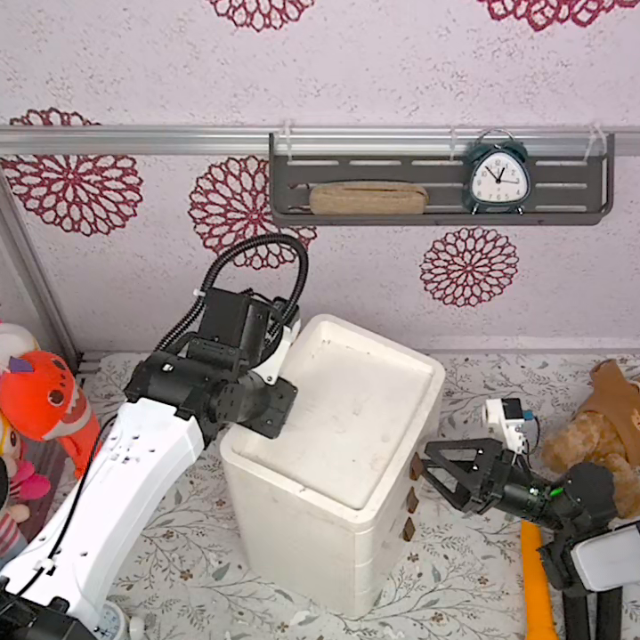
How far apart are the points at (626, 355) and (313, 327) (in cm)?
66.3
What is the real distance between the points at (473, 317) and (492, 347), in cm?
8.1
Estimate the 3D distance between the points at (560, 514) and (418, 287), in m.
0.551
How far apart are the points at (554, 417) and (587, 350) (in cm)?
20.7
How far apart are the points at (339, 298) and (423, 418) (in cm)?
44.8
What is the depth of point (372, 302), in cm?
120.9
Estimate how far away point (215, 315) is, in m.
0.614
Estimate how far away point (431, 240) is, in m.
1.110
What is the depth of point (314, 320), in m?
0.896
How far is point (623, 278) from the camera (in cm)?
116.2
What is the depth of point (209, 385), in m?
0.552
